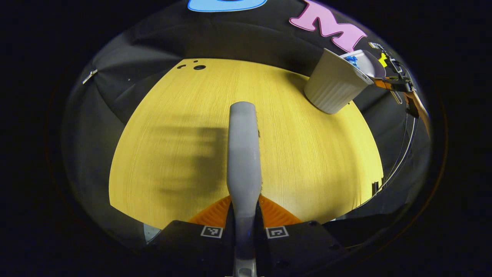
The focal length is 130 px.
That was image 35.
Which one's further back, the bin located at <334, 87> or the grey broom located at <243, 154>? The farther one is the bin.
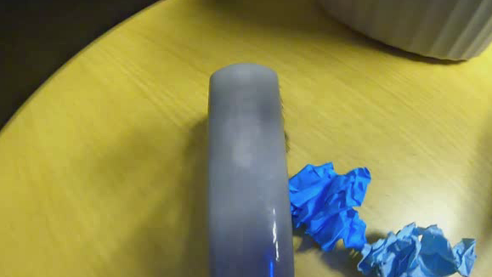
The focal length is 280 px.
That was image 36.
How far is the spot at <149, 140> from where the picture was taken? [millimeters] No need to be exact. 176mm or so.
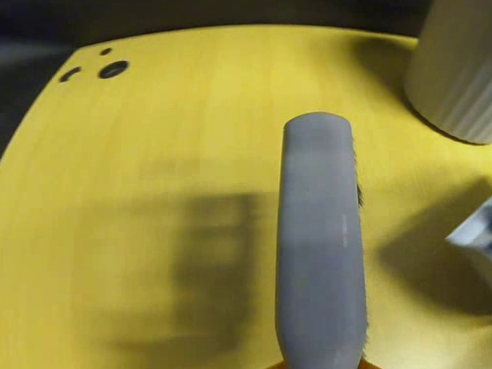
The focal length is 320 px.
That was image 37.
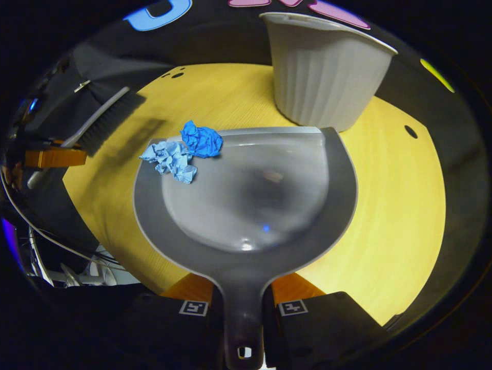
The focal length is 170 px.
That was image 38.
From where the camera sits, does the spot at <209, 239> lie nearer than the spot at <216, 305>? nope
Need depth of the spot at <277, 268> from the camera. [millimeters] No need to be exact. Roughly 107mm from the viewpoint.
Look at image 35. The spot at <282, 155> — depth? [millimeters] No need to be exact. It's roughly 261mm from the lens.
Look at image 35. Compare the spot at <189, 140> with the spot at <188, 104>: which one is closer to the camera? The nearer one is the spot at <189, 140>.
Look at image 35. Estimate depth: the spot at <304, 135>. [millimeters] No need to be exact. Around 299mm.
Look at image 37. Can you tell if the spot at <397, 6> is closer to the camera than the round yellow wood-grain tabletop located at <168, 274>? nope
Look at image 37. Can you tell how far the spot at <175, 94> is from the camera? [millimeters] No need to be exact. Somewhere near 303mm.
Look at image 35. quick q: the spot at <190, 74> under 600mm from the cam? yep
